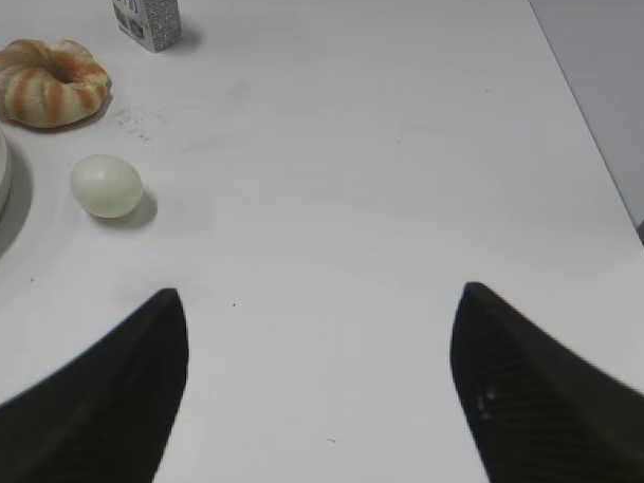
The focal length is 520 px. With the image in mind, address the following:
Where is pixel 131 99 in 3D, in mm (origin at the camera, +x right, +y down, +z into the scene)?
(-163, -122, 445)

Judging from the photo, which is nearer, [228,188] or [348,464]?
[348,464]

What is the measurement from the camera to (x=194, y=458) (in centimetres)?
28.9

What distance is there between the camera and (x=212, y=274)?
1.144 feet

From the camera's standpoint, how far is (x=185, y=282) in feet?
1.135

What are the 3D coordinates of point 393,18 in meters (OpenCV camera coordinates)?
(0.072, -0.223, 0.512)

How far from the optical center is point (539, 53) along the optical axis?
1.563 feet

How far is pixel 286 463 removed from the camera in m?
0.284

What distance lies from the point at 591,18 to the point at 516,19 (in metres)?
0.096

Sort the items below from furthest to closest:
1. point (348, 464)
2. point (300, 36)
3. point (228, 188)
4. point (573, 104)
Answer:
point (300, 36) > point (573, 104) > point (228, 188) > point (348, 464)

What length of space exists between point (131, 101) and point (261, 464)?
12.43 inches

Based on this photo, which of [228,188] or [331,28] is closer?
[228,188]

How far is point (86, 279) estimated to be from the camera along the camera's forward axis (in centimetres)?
35.1

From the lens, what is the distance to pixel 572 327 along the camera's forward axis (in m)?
0.316

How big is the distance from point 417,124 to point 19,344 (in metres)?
0.324

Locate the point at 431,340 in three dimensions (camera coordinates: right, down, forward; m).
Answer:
(0.066, 0.060, 0.315)

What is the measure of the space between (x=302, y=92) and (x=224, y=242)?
0.166m

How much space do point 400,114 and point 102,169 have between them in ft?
0.771

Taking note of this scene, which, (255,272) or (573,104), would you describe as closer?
(255,272)

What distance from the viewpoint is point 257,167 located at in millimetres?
400

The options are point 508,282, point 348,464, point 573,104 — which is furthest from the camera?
point 573,104

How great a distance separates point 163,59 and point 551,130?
0.345 meters

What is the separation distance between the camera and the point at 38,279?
35.3cm
